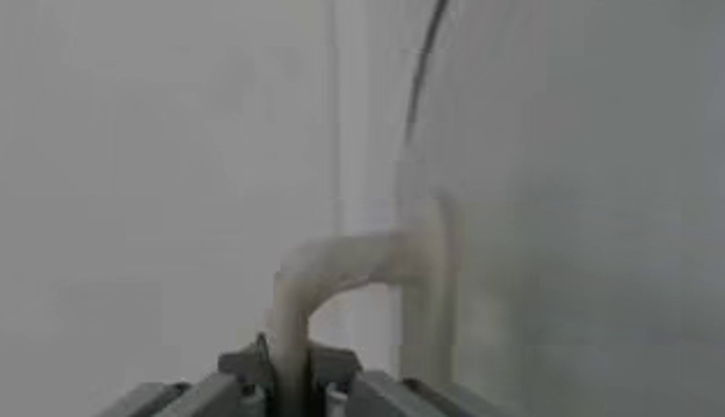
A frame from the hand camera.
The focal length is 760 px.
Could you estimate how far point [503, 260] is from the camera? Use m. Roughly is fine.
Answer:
0.28m
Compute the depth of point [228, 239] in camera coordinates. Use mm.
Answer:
542mm
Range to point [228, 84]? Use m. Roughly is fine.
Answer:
0.54m
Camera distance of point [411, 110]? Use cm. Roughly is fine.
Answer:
37cm
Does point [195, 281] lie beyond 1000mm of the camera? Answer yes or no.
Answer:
no
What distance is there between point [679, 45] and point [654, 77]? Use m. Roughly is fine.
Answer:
0.01m
